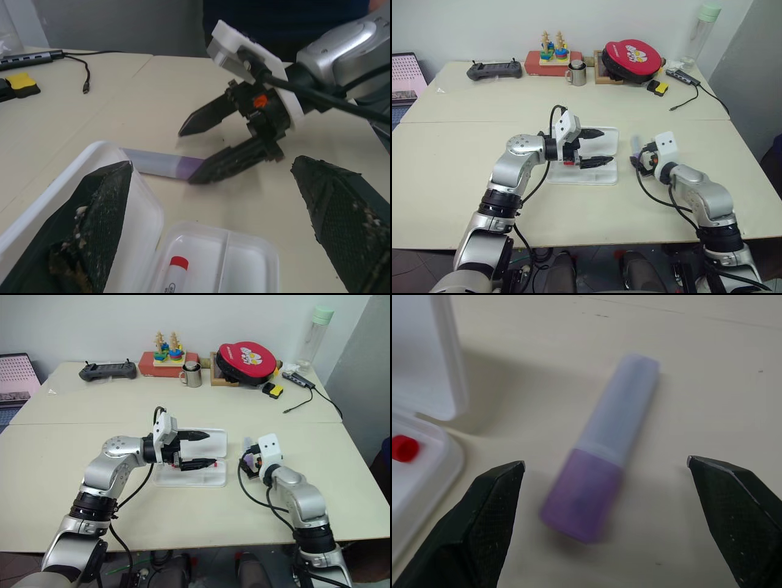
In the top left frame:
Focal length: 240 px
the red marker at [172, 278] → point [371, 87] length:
8.7 inches.
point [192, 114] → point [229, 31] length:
4.6 inches.
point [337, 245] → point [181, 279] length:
5.1 inches.
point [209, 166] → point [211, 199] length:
1.3 inches.
